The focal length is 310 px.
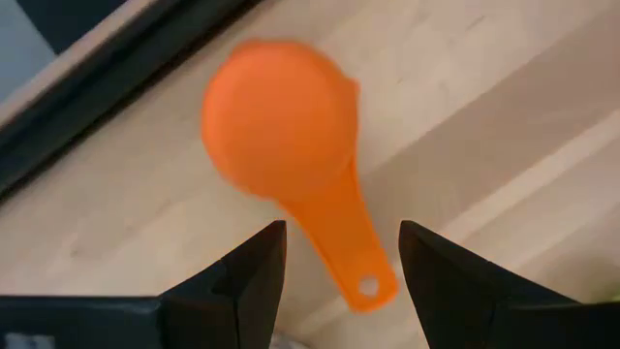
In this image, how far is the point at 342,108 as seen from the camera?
0.13 m

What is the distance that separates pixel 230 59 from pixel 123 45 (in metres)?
0.06

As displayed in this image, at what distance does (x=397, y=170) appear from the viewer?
0.16 meters

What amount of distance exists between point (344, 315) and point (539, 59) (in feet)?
0.55

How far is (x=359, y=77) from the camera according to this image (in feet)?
0.51

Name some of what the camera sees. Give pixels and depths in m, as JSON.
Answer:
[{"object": "orange cup", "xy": [276, 115], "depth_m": 0.121}, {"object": "black frame rail", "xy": [107, 92], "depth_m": 0.142}]

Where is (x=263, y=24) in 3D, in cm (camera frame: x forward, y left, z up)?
(15.2, 2.4, 7.4)

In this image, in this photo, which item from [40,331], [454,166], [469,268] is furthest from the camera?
[454,166]

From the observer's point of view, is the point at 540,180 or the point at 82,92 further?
the point at 540,180

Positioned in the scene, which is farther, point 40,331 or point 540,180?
point 540,180

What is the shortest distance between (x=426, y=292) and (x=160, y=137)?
14.1 centimetres

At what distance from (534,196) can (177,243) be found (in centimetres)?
19.3

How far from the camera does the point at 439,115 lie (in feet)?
0.53

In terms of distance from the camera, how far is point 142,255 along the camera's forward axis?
0.17 m

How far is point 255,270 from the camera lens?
69mm

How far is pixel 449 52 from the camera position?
0.15 metres

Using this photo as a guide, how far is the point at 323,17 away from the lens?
15.2cm

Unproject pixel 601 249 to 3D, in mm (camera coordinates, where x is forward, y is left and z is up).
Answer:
(172, -160, -40)
